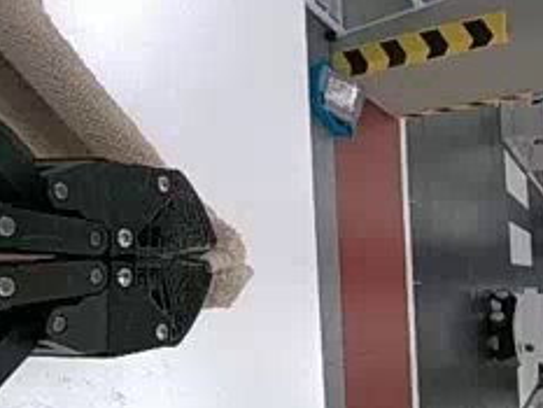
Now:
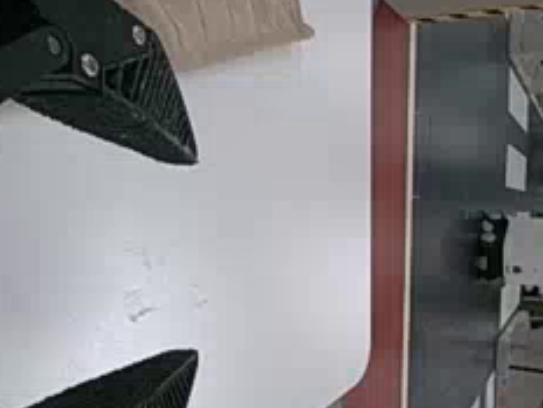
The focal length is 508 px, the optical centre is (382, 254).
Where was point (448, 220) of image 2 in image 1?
[454, 302]
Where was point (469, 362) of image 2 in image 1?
out of view
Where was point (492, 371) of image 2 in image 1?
out of view
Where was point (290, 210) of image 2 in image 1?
[216, 343]
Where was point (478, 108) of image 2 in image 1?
[475, 190]
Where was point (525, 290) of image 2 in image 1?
out of view
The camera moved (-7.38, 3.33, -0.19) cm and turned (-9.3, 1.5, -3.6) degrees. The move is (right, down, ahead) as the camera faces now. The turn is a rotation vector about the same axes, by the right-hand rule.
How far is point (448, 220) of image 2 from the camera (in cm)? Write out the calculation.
Match in image 1: (454, 302)
Lens distortion: small
Corrected for the turn = (454, 302) rotated by (9.3, -1.5, 3.6) degrees = (440, 223)
Shift in x = 440 − 448 = -8 px, too small to triangulate
Depth by eye ≈ 406.5 cm
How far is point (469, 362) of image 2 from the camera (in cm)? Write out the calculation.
Match in image 1: out of view, so can't triangulate
Depth by eye ≈ 515.1 cm
